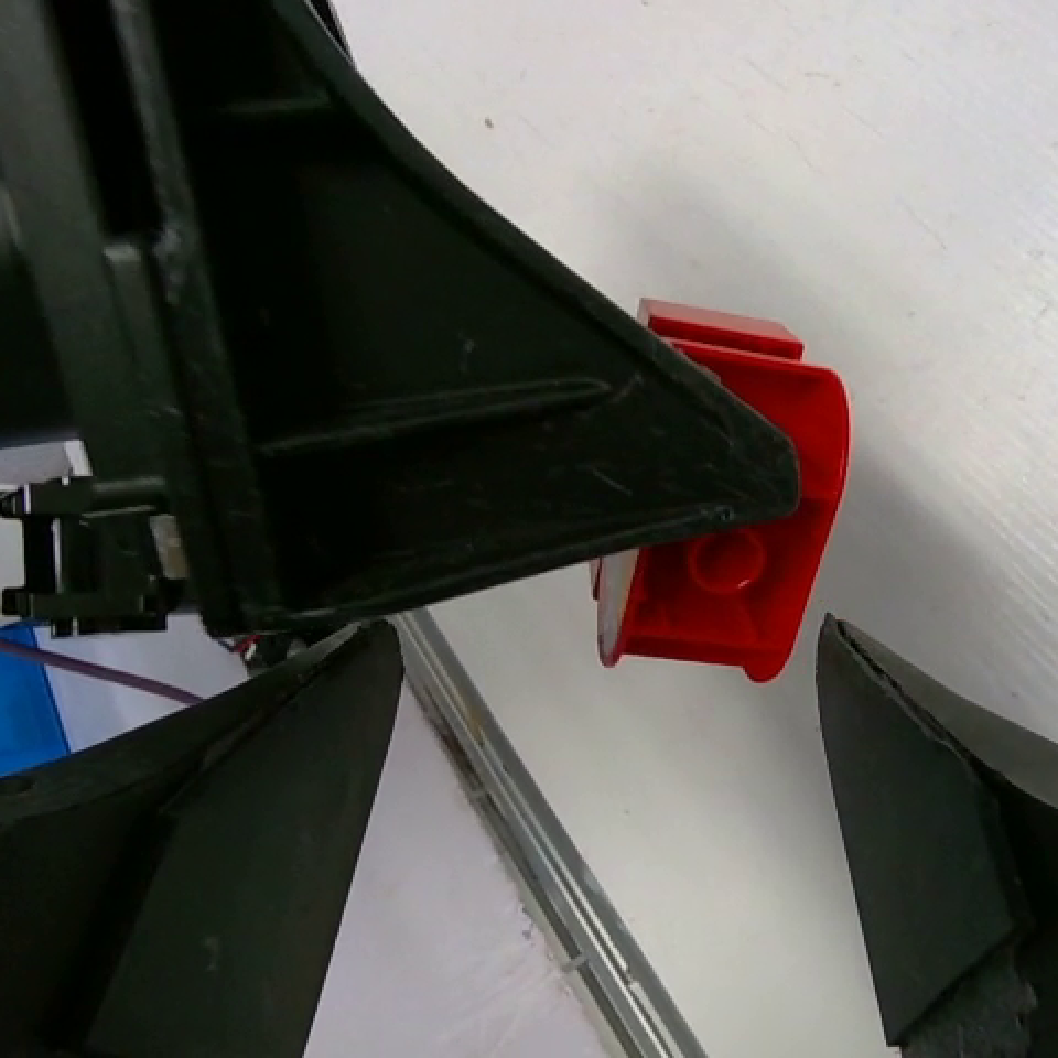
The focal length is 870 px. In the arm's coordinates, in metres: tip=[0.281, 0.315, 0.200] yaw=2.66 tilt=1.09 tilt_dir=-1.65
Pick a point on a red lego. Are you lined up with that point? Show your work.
Red lego: pixel (724, 596)
Going straight down, the gripper lands at: (623, 637)
Error right in the picture ~ 0.014 m
Error up in the picture ~ 0.007 m
Picture right, in the arm's axes = (cos(yaw), sin(yaw)) = (cos(2.66), sin(2.66)) = (-0.886, 0.463)
Picture up, in the arm's axes = (-sin(yaw), cos(yaw)) = (-0.463, -0.886)
Move = error right * picture right + error up * picture up = 0.014 * (-0.886, 0.463) + 0.007 * (-0.463, -0.886) = (-0.016, 0.000) m
New position = tip + move = (0.281, 0.315) + (-0.016, 0.000) = (0.265, 0.315) m
Distance to move = sqrt((-0.016)**2 + 0.000**2) = 0.016 m
Lined up (within 0.02 m)? 0.016 < 0.02, so yes
